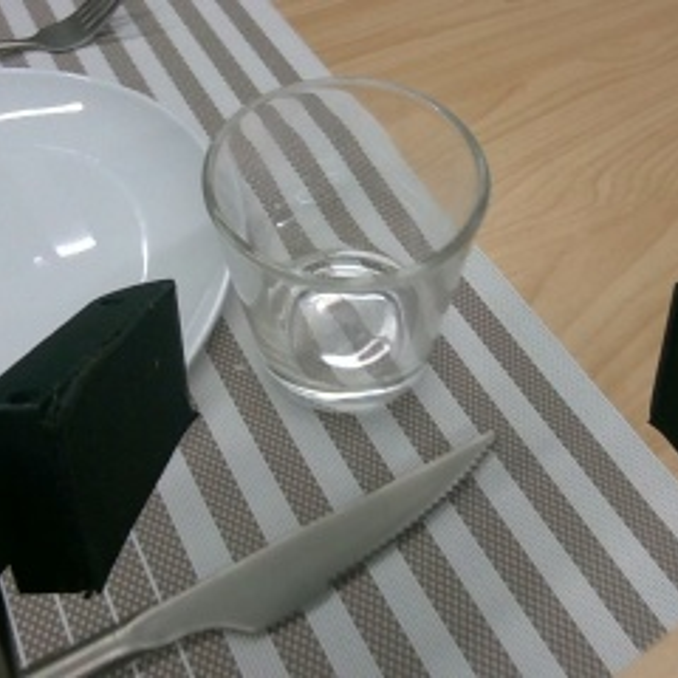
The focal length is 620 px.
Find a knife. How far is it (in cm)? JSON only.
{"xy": [278, 580], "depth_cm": 18.3}
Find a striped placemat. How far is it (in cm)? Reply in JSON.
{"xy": [569, 557], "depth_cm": 19.5}
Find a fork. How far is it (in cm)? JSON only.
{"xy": [60, 35], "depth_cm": 30.6}
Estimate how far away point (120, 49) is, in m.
0.307
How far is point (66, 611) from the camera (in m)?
0.179
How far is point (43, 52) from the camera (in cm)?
30.2
